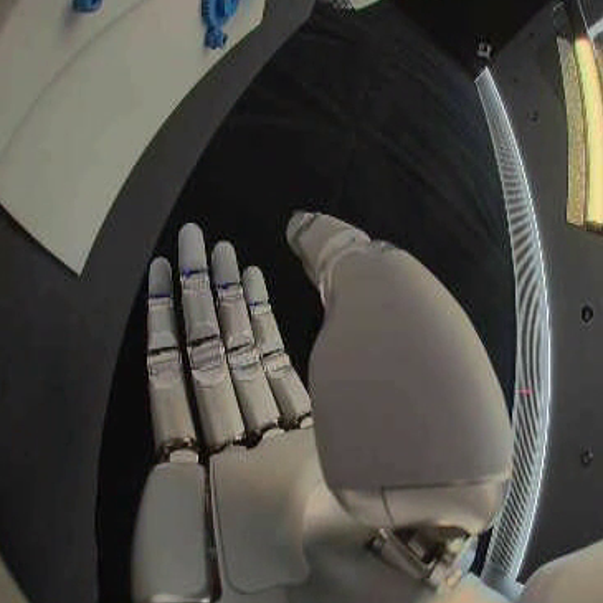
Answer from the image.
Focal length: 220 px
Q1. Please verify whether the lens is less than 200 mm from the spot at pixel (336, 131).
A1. no

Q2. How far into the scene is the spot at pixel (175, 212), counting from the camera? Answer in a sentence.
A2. Looking through the camera, the spot at pixel (175, 212) is about 276 mm away.

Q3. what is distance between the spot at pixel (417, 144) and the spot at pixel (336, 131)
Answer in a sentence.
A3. distance from the spot at pixel (417, 144) to the spot at pixel (336, 131) is roughly 199 mm

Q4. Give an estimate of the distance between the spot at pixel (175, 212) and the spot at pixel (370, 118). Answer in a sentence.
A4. Between the spot at pixel (175, 212) and the spot at pixel (370, 118), the distance is 389 mm.

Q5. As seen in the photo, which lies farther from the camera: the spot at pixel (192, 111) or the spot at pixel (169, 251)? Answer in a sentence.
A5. Between the spot at pixel (192, 111) and the spot at pixel (169, 251), the more distant from the lens is the spot at pixel (169, 251).

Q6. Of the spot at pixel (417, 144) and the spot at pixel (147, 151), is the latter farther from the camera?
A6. no

